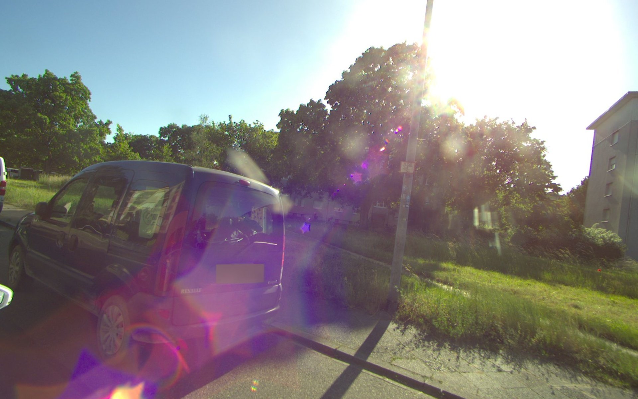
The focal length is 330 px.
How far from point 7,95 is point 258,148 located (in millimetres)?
27365

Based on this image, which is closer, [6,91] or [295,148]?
[295,148]

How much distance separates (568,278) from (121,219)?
42.1 ft

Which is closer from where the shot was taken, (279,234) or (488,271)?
(279,234)

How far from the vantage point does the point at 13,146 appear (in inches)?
1388

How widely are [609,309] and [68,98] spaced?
48620 millimetres

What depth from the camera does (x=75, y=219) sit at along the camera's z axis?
3398 millimetres

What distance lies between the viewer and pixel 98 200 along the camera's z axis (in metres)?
3.22

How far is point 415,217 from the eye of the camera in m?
40.3

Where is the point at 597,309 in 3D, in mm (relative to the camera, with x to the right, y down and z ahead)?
(5928, 2065, 7002)

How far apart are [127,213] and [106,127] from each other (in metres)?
49.8

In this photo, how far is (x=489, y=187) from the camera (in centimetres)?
3083

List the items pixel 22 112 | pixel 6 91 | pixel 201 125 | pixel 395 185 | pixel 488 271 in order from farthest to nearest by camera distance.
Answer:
pixel 201 125 > pixel 6 91 > pixel 22 112 > pixel 395 185 > pixel 488 271

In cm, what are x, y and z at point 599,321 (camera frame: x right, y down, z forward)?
(495, 193, 581)

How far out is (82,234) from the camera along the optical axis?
3.24 metres

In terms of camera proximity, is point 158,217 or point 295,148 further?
point 295,148

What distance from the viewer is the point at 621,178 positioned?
1264 inches

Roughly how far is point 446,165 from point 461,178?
90.6 inches

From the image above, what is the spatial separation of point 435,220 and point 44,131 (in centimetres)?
4811

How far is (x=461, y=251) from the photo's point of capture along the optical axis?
12326 millimetres

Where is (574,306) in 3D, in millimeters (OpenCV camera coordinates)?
(5398, 1997, 6979)

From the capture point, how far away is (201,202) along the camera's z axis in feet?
9.10

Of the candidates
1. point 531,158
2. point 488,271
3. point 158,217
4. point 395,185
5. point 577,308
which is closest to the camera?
point 158,217
